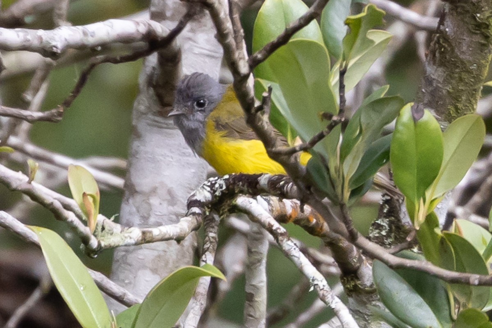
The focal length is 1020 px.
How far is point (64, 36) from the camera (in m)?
0.470
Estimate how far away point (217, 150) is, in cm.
67.0
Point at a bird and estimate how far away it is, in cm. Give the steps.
Pixel: (220, 128)
Edge pixels: (177, 86), (285, 173)
Span in the image = sqrt((285 - 177)**2 + (173 - 86)**2) = 139 px
Real span ~ 9.3 cm
Depth = focal length * real span / span in the image = 1020 * 9.3 / 139 = 68.2 cm
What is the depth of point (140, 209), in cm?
58.8
